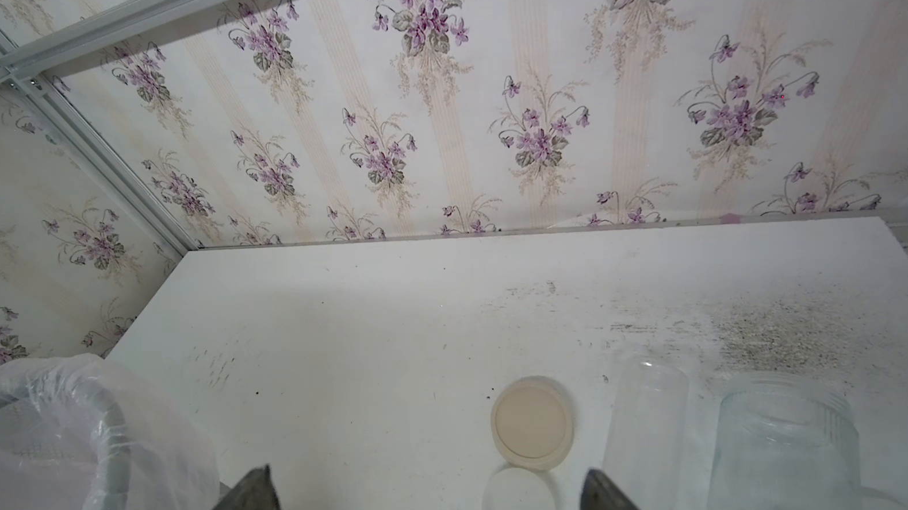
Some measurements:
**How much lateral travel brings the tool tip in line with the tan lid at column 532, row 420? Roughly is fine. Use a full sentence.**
I need to move sideways to line up with the tan lid at column 532, row 420, and the move is 4 inches to the right.

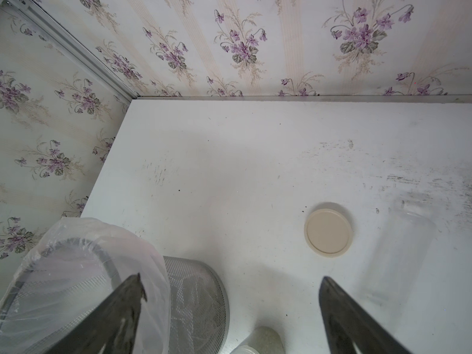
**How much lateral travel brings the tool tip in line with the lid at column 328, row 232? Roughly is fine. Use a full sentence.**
I need to move sideways to line up with the lid at column 328, row 232, and the move is 7 inches to the right.

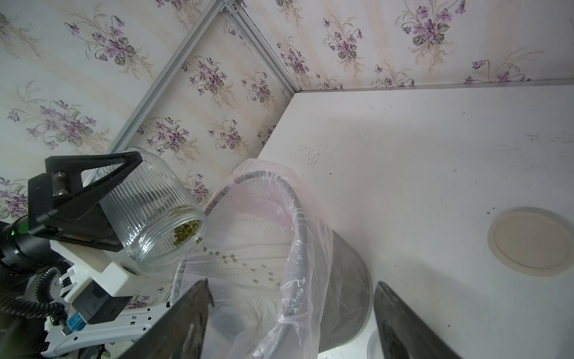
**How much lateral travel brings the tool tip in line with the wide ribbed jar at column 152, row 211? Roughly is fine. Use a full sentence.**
I need to move sideways to line up with the wide ribbed jar at column 152, row 211, and the move is 6 inches to the left.

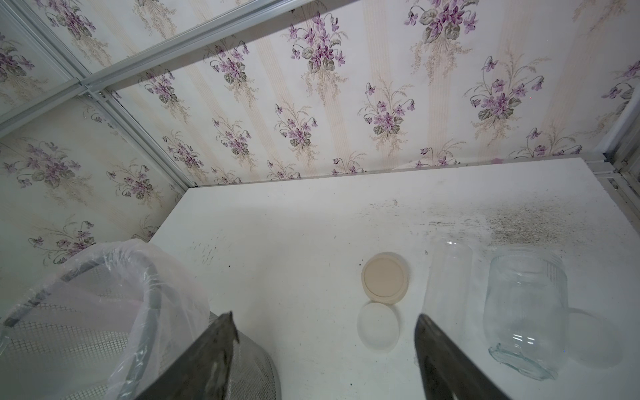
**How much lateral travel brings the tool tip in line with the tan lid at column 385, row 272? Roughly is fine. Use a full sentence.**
I need to move sideways to line up with the tan lid at column 385, row 272, and the move is 4 inches to the right.

